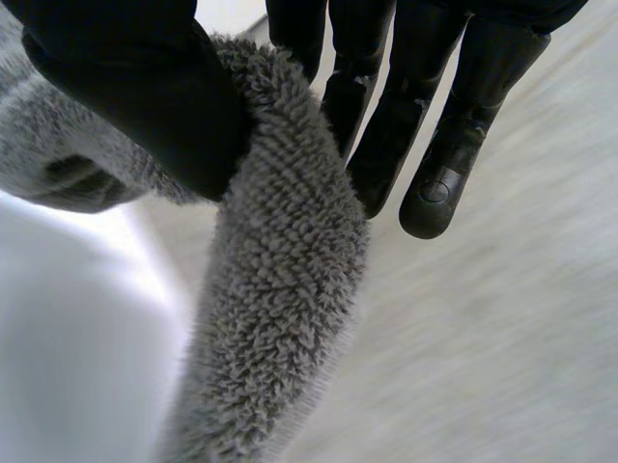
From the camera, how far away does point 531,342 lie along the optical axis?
51.9cm

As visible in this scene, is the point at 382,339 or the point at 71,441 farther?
the point at 382,339

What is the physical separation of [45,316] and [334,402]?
400mm

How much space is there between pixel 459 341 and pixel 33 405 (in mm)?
519

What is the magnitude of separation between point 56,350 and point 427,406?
47.8 cm

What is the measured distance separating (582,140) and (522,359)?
33.9 centimetres

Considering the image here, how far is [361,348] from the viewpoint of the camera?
57.5cm

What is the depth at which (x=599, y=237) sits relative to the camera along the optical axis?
541 millimetres

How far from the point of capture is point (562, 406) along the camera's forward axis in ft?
1.592

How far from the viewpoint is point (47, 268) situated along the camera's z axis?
511 mm

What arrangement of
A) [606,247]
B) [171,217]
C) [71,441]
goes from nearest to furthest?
[71,441]
[606,247]
[171,217]

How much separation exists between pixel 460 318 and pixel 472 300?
1.30 inches

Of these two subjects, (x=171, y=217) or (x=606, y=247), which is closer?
(x=606, y=247)

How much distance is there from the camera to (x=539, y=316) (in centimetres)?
52.7

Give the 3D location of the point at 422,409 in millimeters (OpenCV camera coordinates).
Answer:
(163, 252, 526)

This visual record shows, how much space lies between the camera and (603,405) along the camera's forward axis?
47.5cm

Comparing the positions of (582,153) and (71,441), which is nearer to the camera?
(71,441)

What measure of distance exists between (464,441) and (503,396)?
0.078 m

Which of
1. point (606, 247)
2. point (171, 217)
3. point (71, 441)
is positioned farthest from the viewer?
point (171, 217)

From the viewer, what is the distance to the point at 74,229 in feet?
2.083

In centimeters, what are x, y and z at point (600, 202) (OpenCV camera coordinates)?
(43.5, -3.9, 55.6)

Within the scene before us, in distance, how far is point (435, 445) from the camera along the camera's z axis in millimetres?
507

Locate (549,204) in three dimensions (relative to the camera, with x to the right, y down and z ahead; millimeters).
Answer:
(370, -35, 572)
